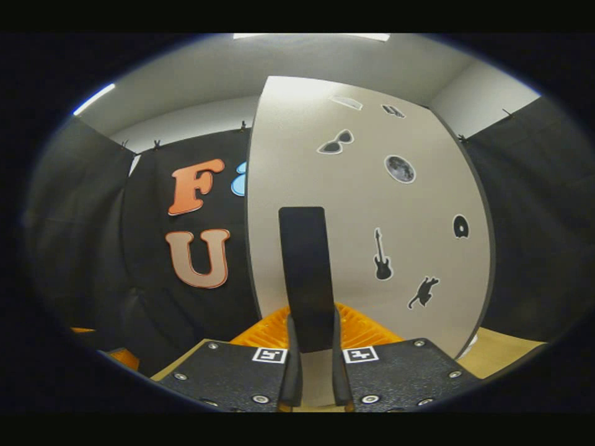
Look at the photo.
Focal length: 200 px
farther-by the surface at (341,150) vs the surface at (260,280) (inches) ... 1.7
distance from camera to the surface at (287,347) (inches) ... 3.1
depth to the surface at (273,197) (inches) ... 7.0
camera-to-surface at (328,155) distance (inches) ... 7.7
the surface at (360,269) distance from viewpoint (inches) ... 6.5
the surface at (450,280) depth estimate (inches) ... 6.7
